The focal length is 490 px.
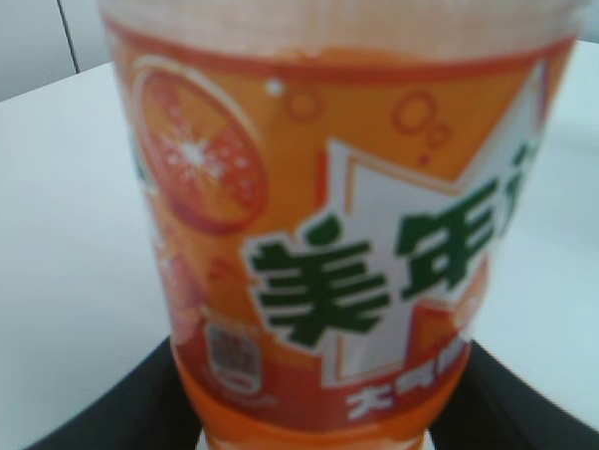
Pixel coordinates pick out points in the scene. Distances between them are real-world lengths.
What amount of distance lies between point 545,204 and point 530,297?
0.285 ft

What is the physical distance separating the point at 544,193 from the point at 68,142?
0.329 m

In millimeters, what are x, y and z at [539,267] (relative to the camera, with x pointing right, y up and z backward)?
(125, -22, -256)

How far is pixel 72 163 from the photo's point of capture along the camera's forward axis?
33.6 centimetres

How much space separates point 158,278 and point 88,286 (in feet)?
0.109

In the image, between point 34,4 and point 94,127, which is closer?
point 94,127

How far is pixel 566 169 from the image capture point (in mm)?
332

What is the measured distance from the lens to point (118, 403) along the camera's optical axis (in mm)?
83

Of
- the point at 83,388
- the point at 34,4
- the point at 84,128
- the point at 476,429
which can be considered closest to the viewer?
the point at 476,429

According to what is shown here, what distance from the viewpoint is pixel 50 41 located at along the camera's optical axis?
51.6 cm

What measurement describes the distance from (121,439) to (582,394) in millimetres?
188

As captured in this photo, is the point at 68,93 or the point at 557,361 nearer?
the point at 557,361

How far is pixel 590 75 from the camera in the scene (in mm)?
466

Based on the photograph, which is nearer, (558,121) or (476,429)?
(476,429)

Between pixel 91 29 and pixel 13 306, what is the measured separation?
405mm

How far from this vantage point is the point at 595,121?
0.388 metres

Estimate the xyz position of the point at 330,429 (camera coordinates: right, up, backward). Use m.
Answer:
(0.005, -0.031, -0.075)

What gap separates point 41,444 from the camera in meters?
0.073

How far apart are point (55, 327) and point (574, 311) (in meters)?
0.239

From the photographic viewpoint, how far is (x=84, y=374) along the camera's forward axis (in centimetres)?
20.3

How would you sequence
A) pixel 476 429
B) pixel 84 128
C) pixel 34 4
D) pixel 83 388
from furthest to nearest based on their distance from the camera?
1. pixel 34 4
2. pixel 84 128
3. pixel 83 388
4. pixel 476 429

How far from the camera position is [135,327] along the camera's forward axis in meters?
0.222

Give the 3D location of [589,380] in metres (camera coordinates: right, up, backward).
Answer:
(0.118, -0.064, -0.202)
